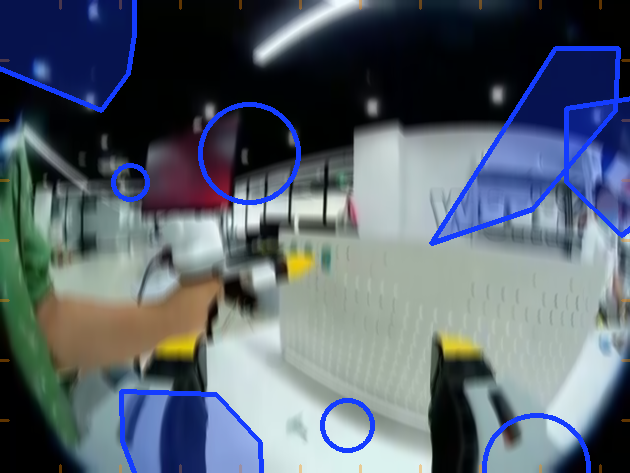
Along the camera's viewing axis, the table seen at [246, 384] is 40.1 cm out.
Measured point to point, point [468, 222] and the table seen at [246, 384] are 266.6 cm apart.
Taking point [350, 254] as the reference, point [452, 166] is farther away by 174.6 cm.
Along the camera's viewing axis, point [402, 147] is 244.2 cm out.
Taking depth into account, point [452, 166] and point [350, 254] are 260.9 cm apart.
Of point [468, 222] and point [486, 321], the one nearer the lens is point [486, 321].
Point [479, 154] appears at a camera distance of 184.6 cm.
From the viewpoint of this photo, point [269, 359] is 52.2 cm away.
